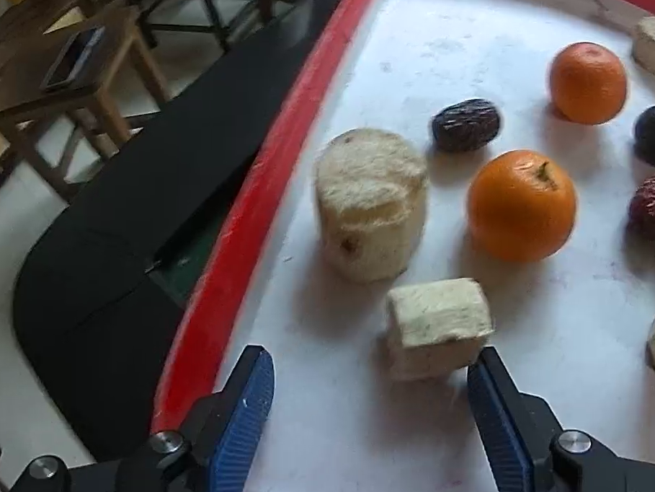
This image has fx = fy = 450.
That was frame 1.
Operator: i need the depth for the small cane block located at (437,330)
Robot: 106 millimetres
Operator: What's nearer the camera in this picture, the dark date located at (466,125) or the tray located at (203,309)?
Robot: The tray
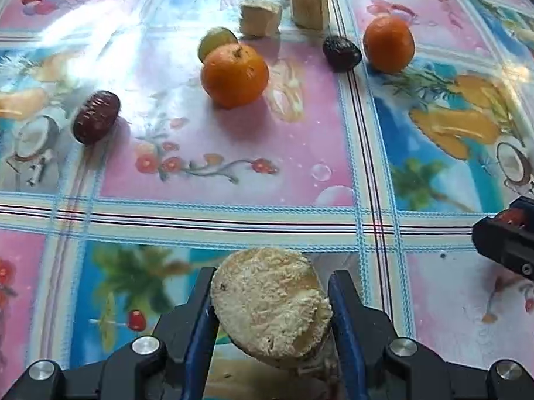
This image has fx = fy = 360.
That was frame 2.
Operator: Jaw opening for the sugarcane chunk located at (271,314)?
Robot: 31 millimetres
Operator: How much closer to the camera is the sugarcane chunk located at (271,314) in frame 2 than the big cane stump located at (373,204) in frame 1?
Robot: 24 millimetres
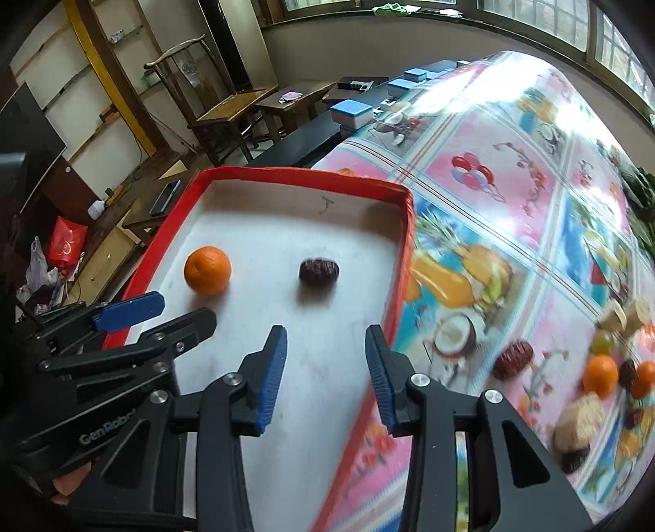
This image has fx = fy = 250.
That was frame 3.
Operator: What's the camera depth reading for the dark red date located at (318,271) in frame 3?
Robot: 161 millimetres
